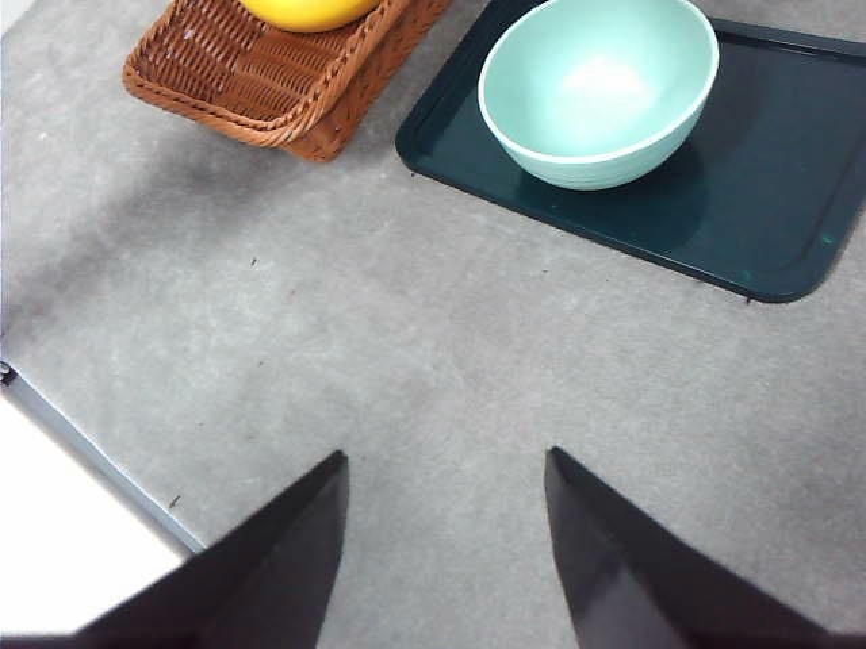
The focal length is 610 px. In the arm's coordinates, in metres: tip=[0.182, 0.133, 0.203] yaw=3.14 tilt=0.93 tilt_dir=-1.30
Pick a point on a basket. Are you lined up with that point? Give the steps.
Basket: at (268, 87)
Going straight down, the gripper lands at: (580, 577)
Offset right in the picture ~ -0.196 m
Offset up in the picture ~ 0.351 m
Picture right, in the arm's axes = (cos(yaw), sin(yaw)) = (cos(3.14), sin(3.14)) = (-1.000, 0.002)
Picture up, in the arm's axes = (-sin(yaw), cos(yaw)) = (-0.002, -1.000)
Move = offset right * picture right + offset up * picture up = -0.196 * (-1.000, 0.002) + 0.351 * (-0.002, -1.000) = (0.195, -0.351) m
Target = tip + move = (0.182, 0.133) + (0.195, -0.351) = (0.377, -0.218) m
Length of the move = sqrt(0.195**2 + (-0.351)**2) = 0.402 m
Lined up (within 0.02 m)? 0.402 >= 0.02, so no
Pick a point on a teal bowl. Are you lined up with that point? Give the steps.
Teal bowl: at (593, 87)
Going straight down, the gripper lands at: (580, 577)
Offset right in the picture ~ 0.040 m
Offset up in the picture ~ 0.269 m
Picture right, in the arm's axes = (cos(yaw), sin(yaw)) = (cos(3.14), sin(3.14)) = (-1.000, 0.002)
Picture up, in the arm's axes = (-sin(yaw), cos(yaw)) = (-0.002, -1.000)
Move = offset right * picture right + offset up * picture up = 0.040 * (-1.000, 0.002) + 0.269 * (-0.002, -1.000) = (-0.041, -0.269) m
Target = tip + move = (0.182, 0.133) + (-0.041, -0.269) = (0.141, -0.136) m
Length of the move = sqrt((-0.041)**2 + (-0.269)**2) = 0.272 m
Lined up (within 0.02 m)? 0.272 >= 0.02, so no
